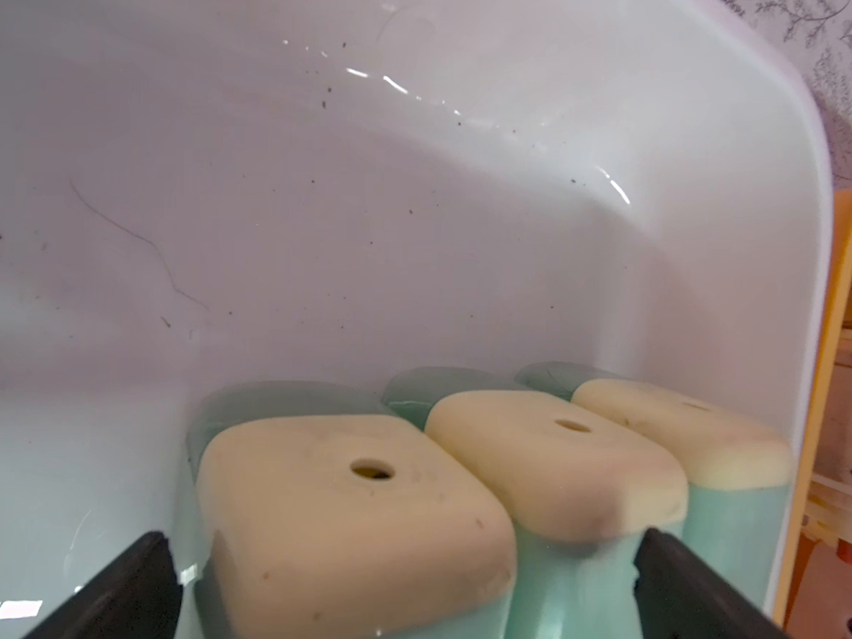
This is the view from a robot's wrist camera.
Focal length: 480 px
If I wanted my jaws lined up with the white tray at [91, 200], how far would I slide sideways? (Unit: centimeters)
Left by 8.0 centimetres

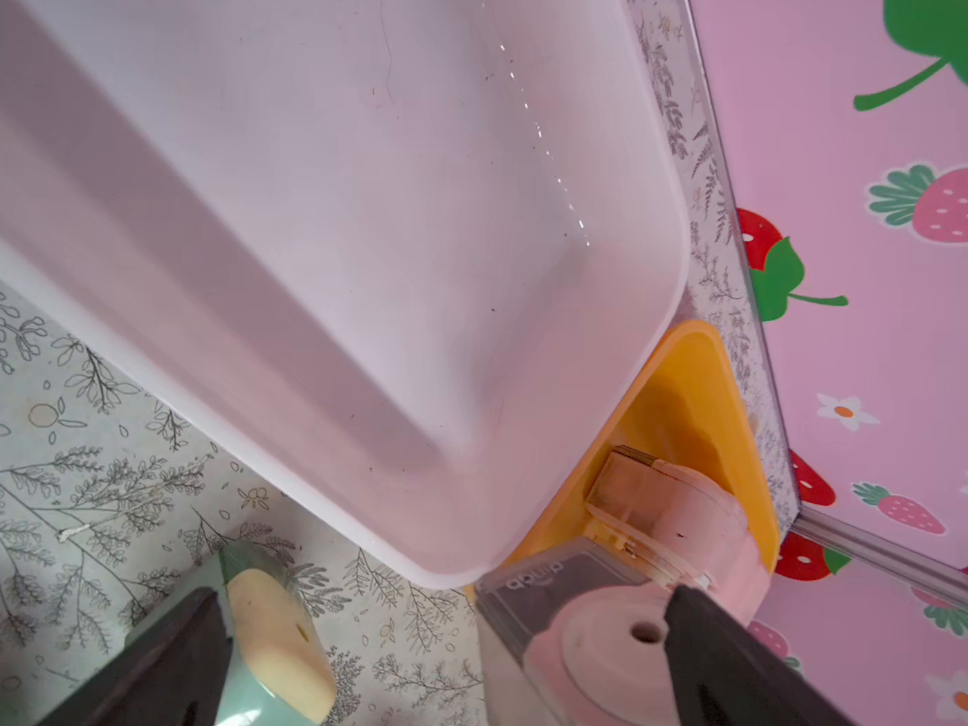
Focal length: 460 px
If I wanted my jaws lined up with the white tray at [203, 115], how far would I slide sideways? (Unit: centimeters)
Left by 10.6 centimetres

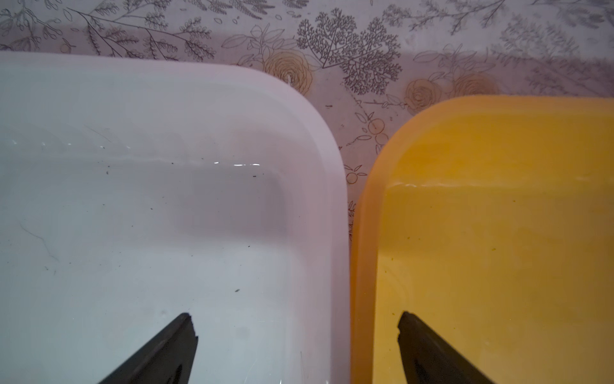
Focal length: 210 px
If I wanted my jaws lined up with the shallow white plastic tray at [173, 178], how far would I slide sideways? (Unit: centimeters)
Left by 8.9 centimetres

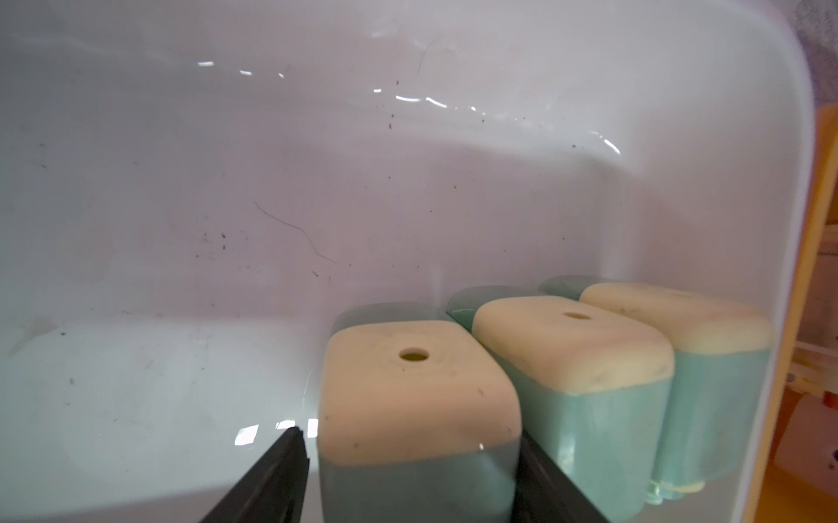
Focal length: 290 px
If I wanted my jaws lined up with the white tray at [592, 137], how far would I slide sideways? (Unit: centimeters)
Right by 10.2 centimetres

